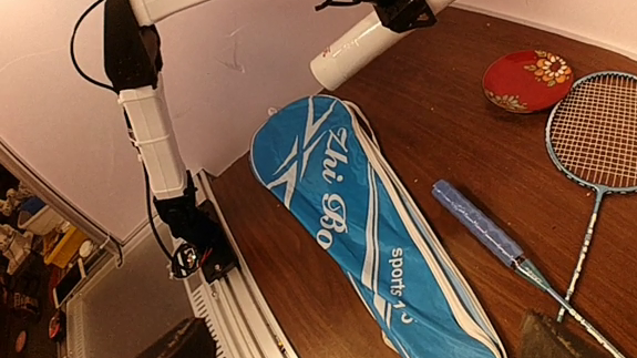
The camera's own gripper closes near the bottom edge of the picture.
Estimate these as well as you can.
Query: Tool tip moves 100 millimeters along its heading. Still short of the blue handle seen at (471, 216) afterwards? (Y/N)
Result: Y
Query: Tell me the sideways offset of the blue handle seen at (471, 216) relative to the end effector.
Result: right: 135 millimeters
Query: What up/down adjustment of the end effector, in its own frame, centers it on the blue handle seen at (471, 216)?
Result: down: 176 millimeters
